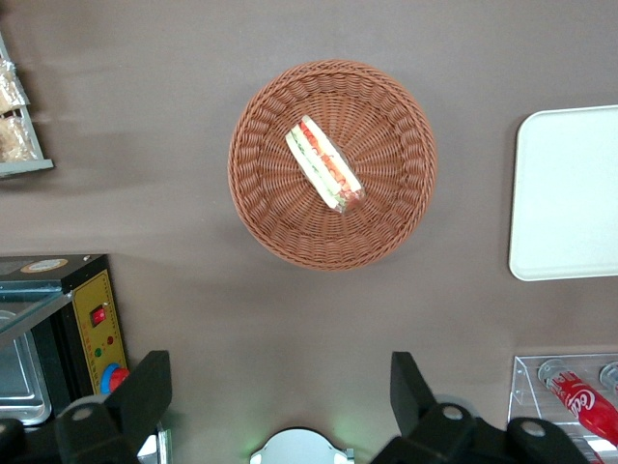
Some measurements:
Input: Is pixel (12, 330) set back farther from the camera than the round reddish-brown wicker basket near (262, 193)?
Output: No.
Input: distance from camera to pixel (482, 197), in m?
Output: 0.586
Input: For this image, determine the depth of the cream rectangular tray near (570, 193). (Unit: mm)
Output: 579
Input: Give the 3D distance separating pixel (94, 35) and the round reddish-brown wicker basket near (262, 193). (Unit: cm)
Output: 33.1
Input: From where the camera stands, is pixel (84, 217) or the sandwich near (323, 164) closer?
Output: sandwich near (323, 164)
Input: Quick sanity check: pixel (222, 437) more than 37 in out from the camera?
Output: No.
